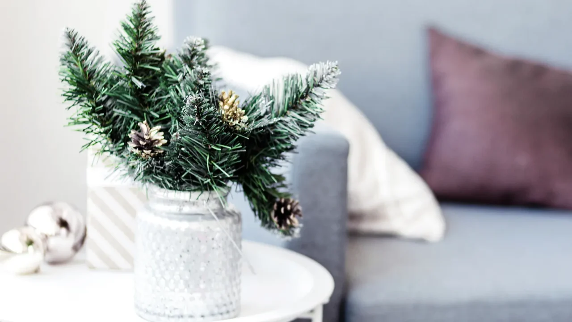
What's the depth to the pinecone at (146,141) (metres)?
1.00 m
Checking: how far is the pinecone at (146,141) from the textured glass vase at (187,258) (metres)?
0.15 m
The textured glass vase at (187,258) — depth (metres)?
1.05 m
